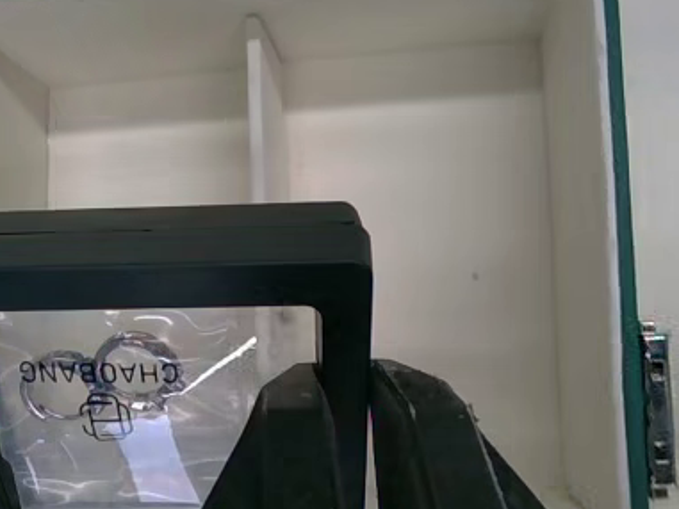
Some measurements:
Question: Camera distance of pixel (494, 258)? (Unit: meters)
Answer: 0.212 m

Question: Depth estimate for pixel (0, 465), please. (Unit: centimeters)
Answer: 11.0 cm

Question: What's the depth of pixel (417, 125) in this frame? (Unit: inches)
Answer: 8.6 in

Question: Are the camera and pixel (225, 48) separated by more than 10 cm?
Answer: yep

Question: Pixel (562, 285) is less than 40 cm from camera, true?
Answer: yep

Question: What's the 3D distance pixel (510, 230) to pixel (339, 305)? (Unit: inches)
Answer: 5.2 in

